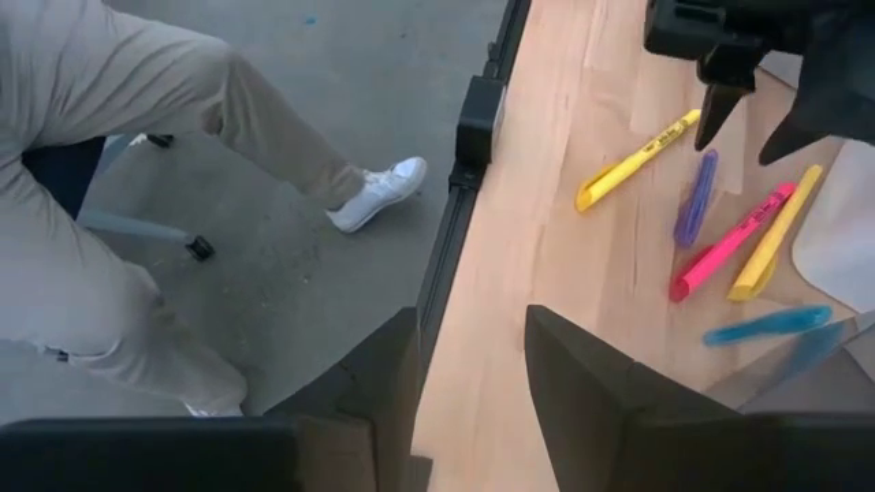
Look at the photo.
The teal marker located at 766,325: offset from the fingertips, in the hand frame?
Answer: Right 21.8 centimeters; down 9.9 centimeters; forward 16.8 centimeters
